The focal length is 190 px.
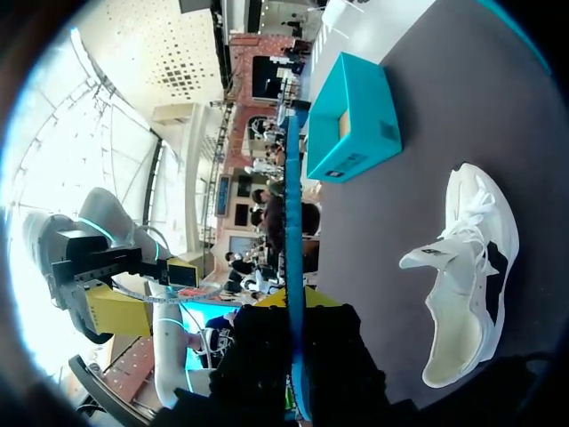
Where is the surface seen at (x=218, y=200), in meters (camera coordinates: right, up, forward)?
(-3.183, 0.728, 7.022)

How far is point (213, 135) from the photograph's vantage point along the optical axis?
21.609 feet

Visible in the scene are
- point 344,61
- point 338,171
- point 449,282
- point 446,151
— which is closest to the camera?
point 449,282

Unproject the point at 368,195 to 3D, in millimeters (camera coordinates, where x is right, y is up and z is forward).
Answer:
(205, 68, 512)

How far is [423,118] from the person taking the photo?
0.282 metres

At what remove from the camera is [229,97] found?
234.79 inches

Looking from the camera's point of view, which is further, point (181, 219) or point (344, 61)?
point (181, 219)

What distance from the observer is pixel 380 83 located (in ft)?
1.198

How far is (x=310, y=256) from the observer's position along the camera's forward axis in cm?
243.4

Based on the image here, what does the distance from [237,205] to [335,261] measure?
683.5 centimetres

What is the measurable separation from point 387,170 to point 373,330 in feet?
1.380

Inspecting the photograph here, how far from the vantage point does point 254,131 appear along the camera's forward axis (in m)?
6.224

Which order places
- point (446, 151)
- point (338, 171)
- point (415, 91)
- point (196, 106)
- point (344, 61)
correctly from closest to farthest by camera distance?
point (446, 151) → point (415, 91) → point (344, 61) → point (338, 171) → point (196, 106)

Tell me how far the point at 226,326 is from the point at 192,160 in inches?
289.35

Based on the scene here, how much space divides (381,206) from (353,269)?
231mm

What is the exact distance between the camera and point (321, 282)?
848 mm

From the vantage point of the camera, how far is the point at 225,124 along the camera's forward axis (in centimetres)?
645.5

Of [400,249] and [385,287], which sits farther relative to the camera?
[385,287]

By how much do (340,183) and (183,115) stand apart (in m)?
8.288

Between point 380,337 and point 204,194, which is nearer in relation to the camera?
point 380,337

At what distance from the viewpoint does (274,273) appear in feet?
9.634

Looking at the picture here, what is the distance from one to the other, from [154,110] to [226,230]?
663.7 centimetres

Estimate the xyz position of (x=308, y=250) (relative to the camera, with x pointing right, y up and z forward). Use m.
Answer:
(0.151, -0.421, 2.465)
